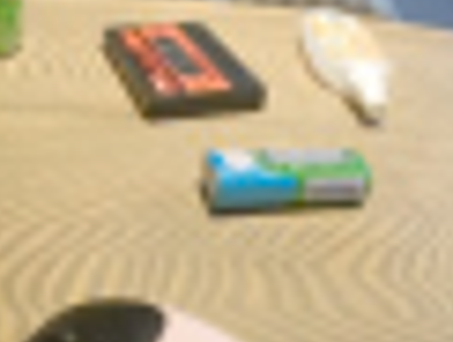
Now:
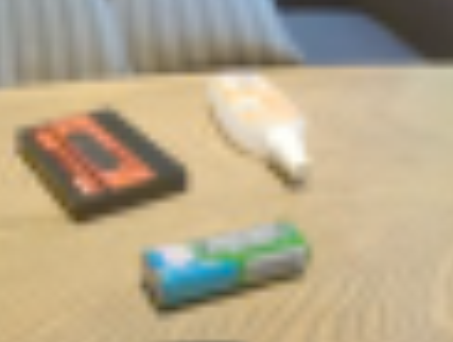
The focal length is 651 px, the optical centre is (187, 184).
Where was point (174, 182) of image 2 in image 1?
[250, 99]
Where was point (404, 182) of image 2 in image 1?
out of view
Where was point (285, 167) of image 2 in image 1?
[362, 104]
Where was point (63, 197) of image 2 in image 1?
[137, 94]
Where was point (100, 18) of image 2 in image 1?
out of view
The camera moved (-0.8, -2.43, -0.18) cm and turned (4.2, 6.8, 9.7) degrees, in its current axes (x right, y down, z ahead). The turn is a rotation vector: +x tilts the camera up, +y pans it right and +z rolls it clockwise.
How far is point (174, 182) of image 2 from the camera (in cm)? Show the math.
In image 1: (250, 99)
Lens distortion: small
With the camera's turn undone = (250, 99) rotated by (-4.2, -6.8, -9.7) degrees = (162, 144)
Disparity in y = 144 - 182 = -38 px
Pixels from centre = 144 - 184 = -40 px
Depth = (focal length × move down - pixels from centre × move ahead) / disparity = (651 × (-2.43) - (-40) × (-0.18)) / (-38) = (-1581.93 - 7.2) / (-38) = -1589.13 / (-38) = 41.8 cm
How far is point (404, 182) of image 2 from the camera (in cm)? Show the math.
In image 1: out of view, so can't triangulate
Depth ≈ 43.8 cm
